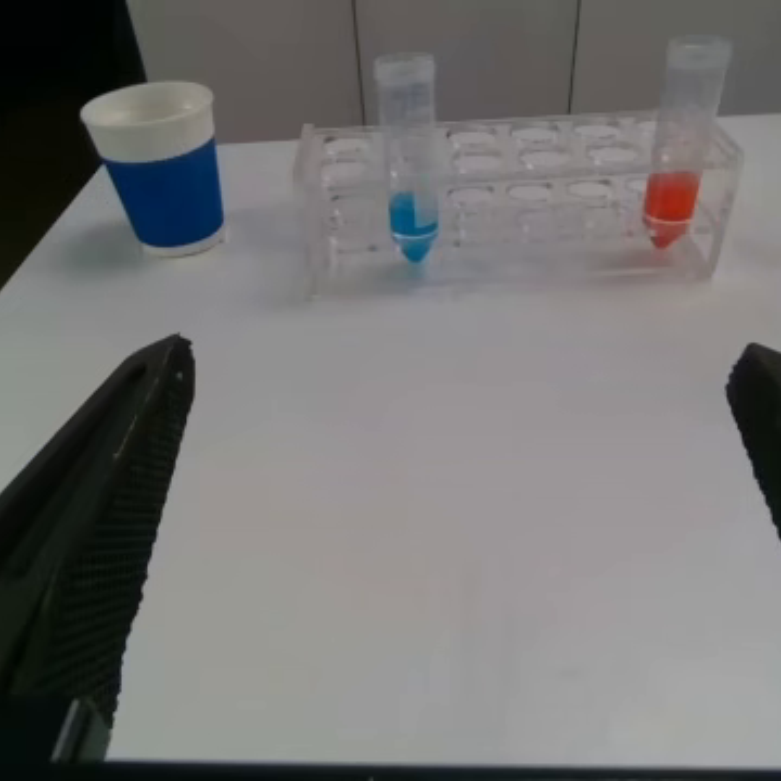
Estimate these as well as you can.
To set a block down between the blue-sleeved paper cup and the blue pigment in the image, which side of the blue pigment should it go on, right or left?
left
Suppose a toy car drives from the blue-sleeved paper cup straight to the photo's right side. Does it have to cross the middle of the photo?
yes
